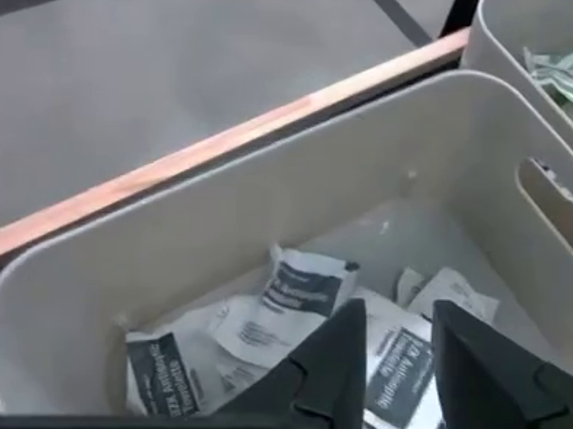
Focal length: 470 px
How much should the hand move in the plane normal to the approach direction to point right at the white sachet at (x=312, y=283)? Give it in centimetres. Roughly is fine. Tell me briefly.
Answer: Move 3 cm left and 3 cm down.
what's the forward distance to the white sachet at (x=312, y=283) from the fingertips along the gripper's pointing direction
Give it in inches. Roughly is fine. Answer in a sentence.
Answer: The forward offset of the white sachet at (x=312, y=283) from the gripper's fingertips along the gripper's pointing direction is 4 in.
